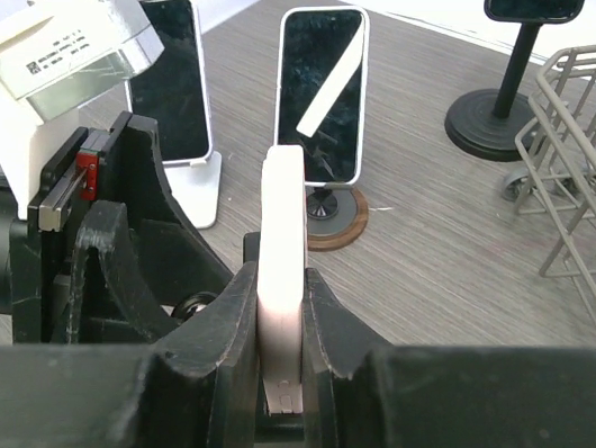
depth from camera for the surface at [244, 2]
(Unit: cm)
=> About 81.6 centimeters from the camera.
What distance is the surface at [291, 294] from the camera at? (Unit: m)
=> I'd estimate 0.112 meters.
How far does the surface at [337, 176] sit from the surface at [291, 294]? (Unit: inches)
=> ~10.5 inches
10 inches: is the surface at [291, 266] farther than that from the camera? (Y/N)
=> N
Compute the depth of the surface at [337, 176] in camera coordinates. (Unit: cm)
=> Approximately 37.1 centimeters.
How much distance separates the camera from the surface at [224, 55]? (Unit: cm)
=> Roughly 64.8 centimeters.
